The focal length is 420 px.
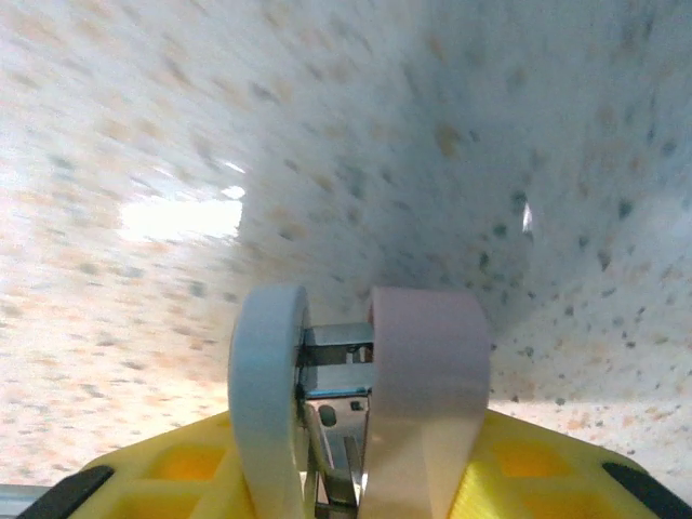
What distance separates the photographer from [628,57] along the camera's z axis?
6.1 centimetres

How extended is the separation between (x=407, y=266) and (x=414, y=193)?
0.015 meters

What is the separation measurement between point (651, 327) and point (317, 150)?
0.075 m

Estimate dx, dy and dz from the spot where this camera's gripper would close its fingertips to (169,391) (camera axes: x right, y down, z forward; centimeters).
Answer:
(-4.7, -0.2, 1.5)

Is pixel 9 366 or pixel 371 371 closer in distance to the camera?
pixel 371 371

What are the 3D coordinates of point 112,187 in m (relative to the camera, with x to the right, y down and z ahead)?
(-0.044, -0.014, 0.079)

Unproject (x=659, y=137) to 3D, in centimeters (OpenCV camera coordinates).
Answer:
(4.9, -2.0, 6.6)

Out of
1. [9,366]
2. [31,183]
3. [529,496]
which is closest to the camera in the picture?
[529,496]

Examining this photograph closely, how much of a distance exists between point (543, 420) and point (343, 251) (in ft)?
0.214

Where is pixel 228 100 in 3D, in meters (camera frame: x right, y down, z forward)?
(-0.020, -0.027, 0.069)

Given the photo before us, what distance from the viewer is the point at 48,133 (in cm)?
7.5

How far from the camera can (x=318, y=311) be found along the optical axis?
9.0cm

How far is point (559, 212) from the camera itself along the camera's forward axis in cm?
7.4

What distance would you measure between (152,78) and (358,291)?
5.2cm

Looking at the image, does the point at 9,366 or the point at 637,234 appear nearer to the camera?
the point at 637,234

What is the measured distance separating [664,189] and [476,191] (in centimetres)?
3.1

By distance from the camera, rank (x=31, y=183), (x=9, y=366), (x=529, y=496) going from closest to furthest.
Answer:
(x=529, y=496) < (x=31, y=183) < (x=9, y=366)

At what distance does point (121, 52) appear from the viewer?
6.7 centimetres

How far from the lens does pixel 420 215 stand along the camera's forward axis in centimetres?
7.7

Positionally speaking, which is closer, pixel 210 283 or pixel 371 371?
pixel 371 371

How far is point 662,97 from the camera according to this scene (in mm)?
63

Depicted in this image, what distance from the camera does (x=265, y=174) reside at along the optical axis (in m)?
0.075

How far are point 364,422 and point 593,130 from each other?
5.8 cm

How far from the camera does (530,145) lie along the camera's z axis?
69mm

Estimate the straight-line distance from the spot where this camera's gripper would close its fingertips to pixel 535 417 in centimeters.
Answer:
4.4

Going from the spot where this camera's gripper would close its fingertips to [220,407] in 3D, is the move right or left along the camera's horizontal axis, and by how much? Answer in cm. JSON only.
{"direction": "left", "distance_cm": 3.4}

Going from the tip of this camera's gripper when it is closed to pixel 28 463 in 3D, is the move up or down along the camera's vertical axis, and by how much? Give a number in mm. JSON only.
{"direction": "down", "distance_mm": 28}
